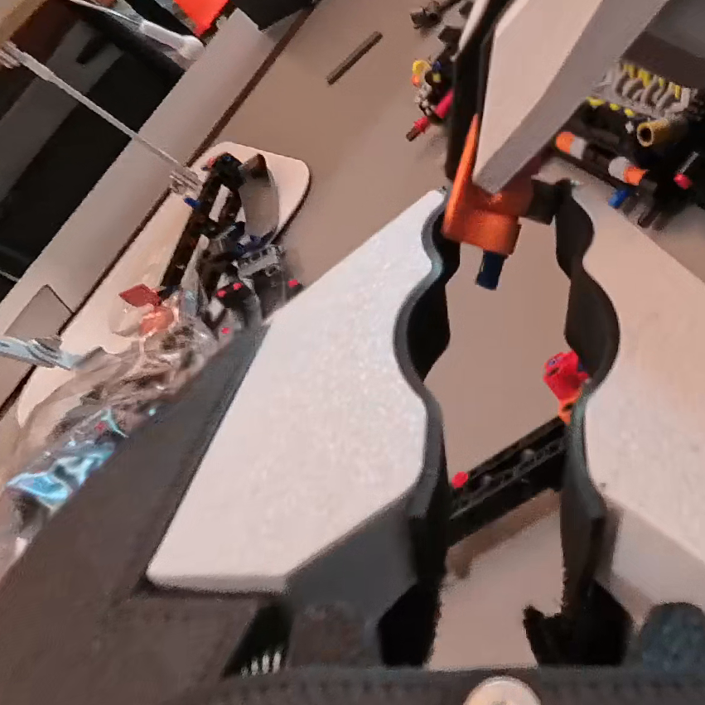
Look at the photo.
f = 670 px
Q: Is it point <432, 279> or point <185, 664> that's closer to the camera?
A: point <185, 664>
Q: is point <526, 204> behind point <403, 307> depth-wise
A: yes
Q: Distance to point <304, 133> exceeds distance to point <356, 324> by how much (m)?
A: 0.337 meters
